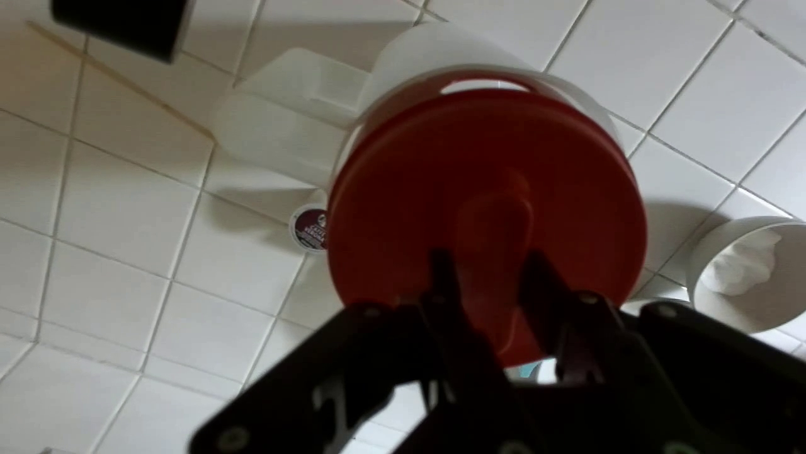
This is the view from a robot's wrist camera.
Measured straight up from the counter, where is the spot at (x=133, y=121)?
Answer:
roughly 0.000 metres
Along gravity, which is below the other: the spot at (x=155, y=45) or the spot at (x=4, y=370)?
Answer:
the spot at (x=4, y=370)
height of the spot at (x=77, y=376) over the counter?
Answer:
roughly 0.022 metres
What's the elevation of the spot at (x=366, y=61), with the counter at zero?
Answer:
roughly 0.000 metres
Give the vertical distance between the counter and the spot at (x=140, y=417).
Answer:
roughly 0.048 metres
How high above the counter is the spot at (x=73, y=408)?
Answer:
roughly 0.056 metres
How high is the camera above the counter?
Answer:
roughly 0.390 metres
